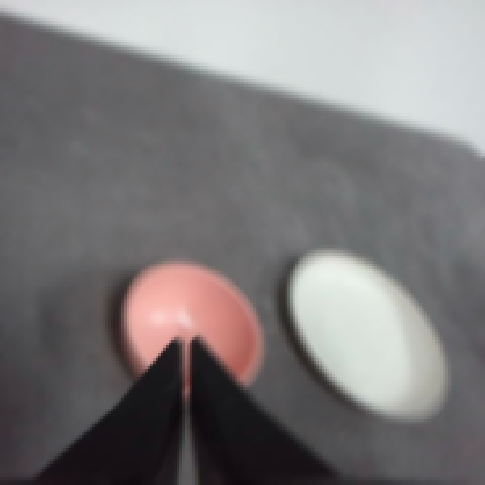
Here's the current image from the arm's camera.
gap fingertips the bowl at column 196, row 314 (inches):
12.0
